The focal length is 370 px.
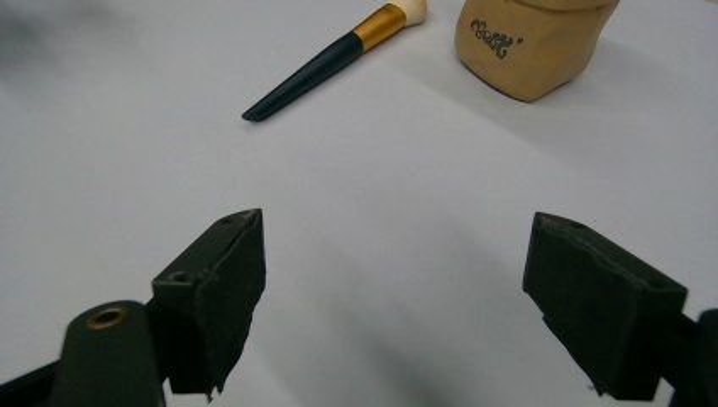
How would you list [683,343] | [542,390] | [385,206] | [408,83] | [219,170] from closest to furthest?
[683,343]
[542,390]
[385,206]
[219,170]
[408,83]

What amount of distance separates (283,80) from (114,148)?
11.6 cm

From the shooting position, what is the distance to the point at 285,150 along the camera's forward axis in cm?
21.7

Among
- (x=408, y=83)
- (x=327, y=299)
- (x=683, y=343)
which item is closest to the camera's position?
(x=683, y=343)

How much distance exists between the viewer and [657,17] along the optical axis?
27.6cm

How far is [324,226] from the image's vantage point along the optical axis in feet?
0.61

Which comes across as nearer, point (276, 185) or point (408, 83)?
point (276, 185)

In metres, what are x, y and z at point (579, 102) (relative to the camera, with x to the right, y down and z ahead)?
(0.137, -0.062, 0.226)

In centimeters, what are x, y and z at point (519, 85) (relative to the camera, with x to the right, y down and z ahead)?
(9.7, -7.1, 22.2)

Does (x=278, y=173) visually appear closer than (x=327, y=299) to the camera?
No

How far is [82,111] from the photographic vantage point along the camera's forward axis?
25.2 centimetres

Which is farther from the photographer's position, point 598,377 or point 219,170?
point 219,170

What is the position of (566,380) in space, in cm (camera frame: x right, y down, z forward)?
(7.9, 6.7, 13.8)

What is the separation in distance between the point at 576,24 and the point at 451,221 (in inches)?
4.81

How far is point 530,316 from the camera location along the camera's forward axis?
152 mm

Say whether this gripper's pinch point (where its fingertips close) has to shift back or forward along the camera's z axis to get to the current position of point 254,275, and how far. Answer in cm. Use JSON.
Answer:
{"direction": "back", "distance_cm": 2.2}

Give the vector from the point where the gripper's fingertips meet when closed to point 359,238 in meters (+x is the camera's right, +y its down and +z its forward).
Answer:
(-0.008, 0.010, 0.067)

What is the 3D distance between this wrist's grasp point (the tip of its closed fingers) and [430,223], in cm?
7.4

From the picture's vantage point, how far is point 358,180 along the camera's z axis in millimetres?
200

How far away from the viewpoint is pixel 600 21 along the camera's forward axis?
19.4 centimetres

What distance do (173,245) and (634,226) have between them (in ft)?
0.74

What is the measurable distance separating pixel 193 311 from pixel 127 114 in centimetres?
23.5

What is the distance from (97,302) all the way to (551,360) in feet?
0.65

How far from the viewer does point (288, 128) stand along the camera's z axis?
0.23 meters

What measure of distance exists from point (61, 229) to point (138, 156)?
0.06 m

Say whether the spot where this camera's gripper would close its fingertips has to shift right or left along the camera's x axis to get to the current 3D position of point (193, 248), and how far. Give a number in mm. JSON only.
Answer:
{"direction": "left", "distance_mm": 43}

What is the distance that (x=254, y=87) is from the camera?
0.25m
